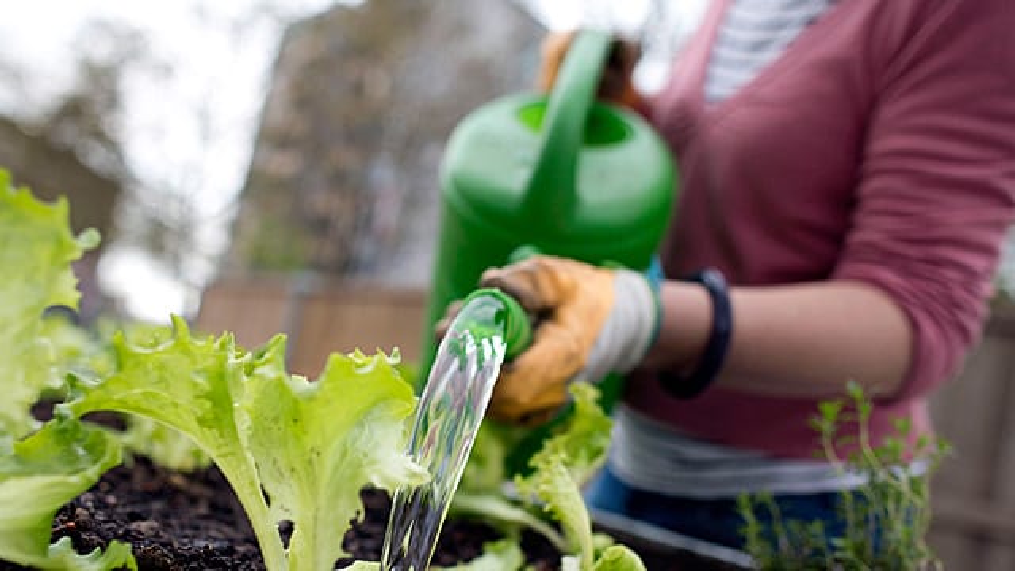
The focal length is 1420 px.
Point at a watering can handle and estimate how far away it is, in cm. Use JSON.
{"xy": [566, 127], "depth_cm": 117.9}
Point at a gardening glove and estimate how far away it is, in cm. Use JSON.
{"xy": [570, 330], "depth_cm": 108.1}
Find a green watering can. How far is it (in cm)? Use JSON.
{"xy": [551, 183], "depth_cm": 119.3}
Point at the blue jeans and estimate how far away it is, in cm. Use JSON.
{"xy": [706, 509], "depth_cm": 142.9}
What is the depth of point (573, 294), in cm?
108.5
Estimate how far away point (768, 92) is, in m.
1.371
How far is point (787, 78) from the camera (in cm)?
135.8
